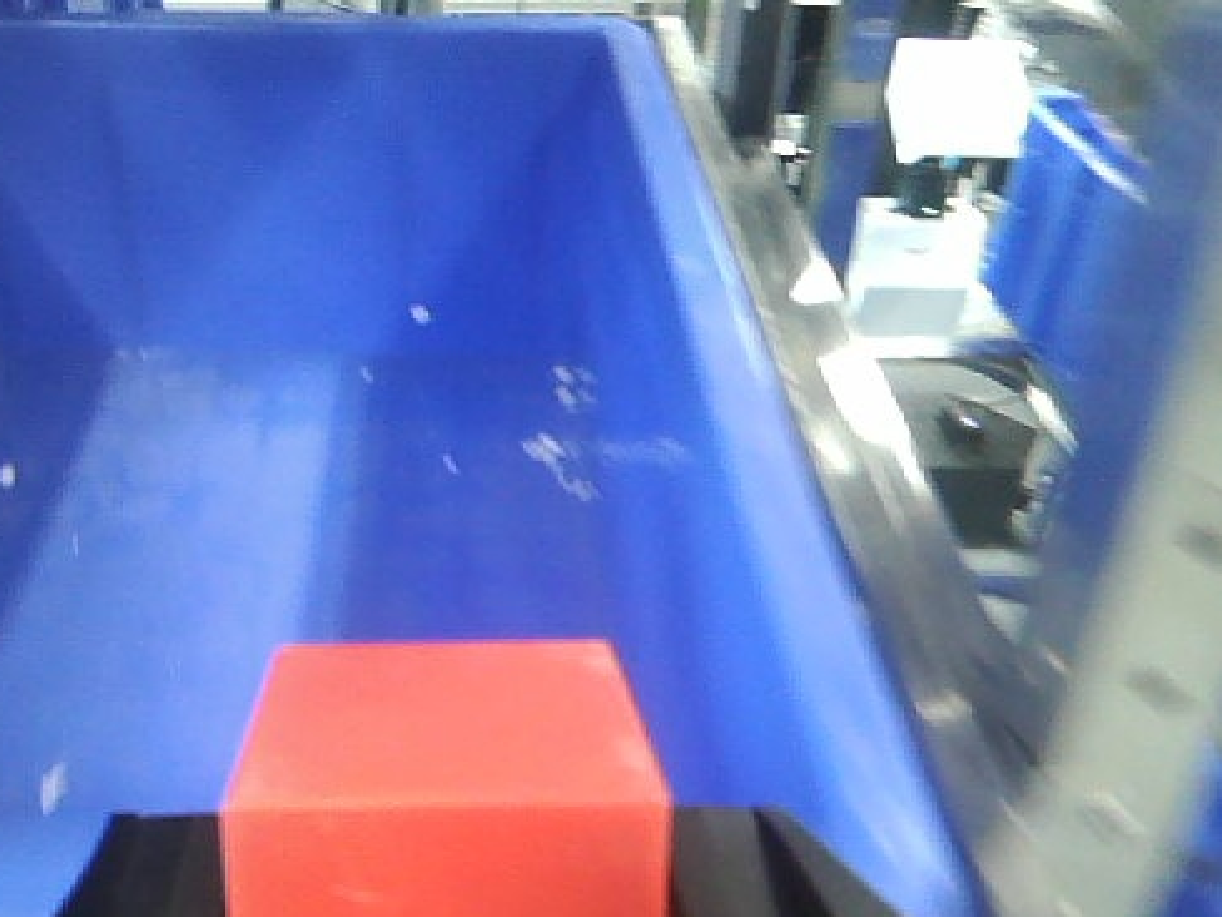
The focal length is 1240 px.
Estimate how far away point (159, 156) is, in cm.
60.8
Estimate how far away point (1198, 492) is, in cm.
38.2
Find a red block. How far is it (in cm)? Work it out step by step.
Position in the image: (444, 880)
Opposite edges: (226, 903), (667, 903)
Apparent span = 667 - 226 = 441 px
Actual span ≈ 3.4 cm
Depth = focal length * actual span / apparent span = 1240 * 3.4 / 441 = 9.6 cm
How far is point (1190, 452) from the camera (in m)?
0.38
